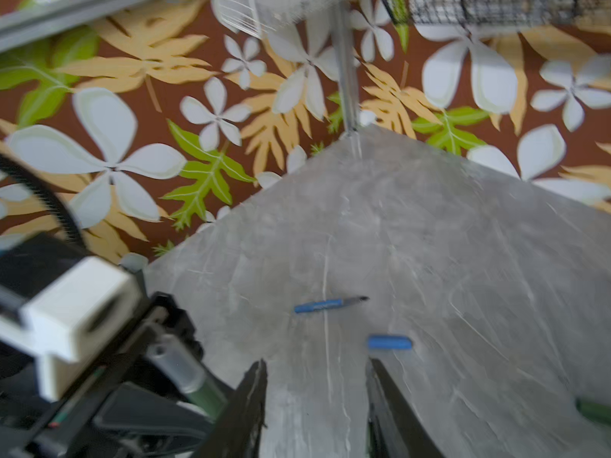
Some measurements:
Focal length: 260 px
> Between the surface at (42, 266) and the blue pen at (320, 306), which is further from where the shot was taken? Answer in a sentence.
The blue pen at (320, 306) is the more distant one.
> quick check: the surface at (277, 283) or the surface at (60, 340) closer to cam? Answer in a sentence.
The surface at (60, 340) is nearer the lens.
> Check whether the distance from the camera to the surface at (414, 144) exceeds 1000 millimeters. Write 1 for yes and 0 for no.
0
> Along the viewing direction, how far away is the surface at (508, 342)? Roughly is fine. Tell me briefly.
Roughly 319 millimeters from the viewpoint.
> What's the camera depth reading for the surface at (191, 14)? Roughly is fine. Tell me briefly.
Depth: 481 millimeters.
